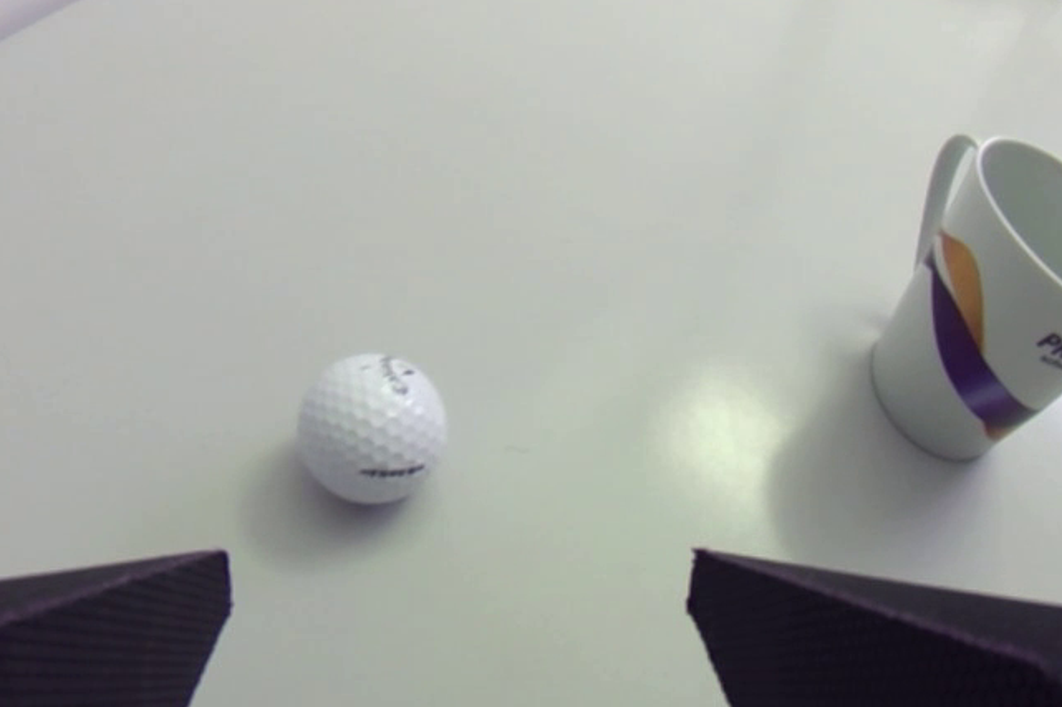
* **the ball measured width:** 42 millimetres
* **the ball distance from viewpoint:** 199 millimetres
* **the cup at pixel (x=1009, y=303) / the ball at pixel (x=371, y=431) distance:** 192 millimetres
